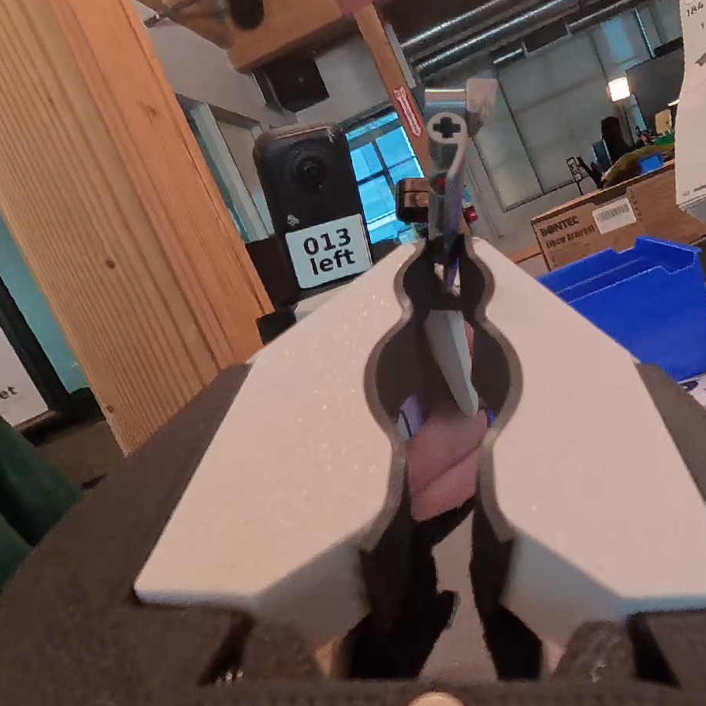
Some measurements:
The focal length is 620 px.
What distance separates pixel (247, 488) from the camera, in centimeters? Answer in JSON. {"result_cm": 7.9}
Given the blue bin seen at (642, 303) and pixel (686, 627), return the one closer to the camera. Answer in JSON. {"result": "pixel (686, 627)"}
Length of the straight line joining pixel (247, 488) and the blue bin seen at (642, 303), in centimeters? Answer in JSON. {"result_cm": 47.8}
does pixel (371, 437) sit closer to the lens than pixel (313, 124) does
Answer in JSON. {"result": true}
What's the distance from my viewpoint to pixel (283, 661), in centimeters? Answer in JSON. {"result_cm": 6.1}
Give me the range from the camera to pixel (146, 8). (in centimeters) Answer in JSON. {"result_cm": 421.7}
